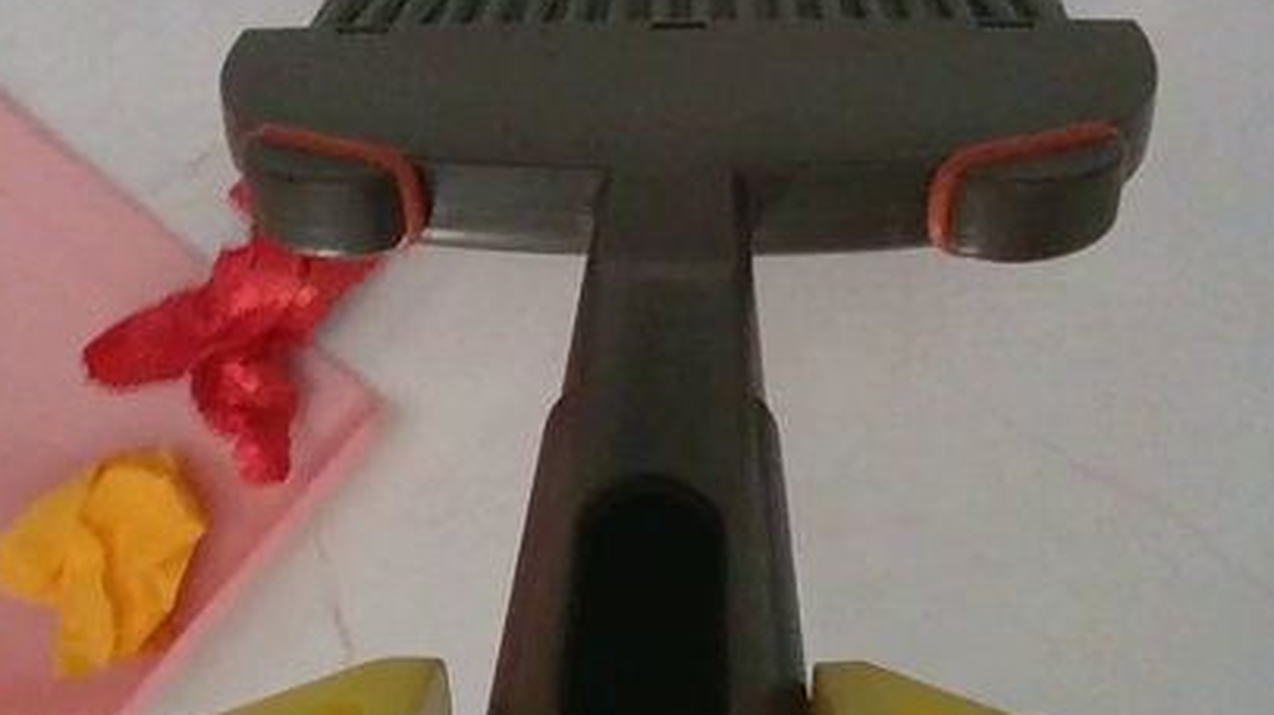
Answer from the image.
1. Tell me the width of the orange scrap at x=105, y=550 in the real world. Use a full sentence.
Width-wise, the orange scrap at x=105, y=550 comes in at 4.2 cm.
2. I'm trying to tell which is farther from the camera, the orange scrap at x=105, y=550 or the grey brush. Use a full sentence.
Depth comparison of the orange scrap at x=105, y=550 and the grey brush: the farther is the orange scrap.
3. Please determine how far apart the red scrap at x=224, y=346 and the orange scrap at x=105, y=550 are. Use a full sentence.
The vector from the red scrap at x=224, y=346 to the orange scrap at x=105, y=550 has a length of 5.3 cm.
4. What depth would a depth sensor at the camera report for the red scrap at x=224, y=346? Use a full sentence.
From the viewpoint of this photo, the red scrap at x=224, y=346 is 26.0 cm away.
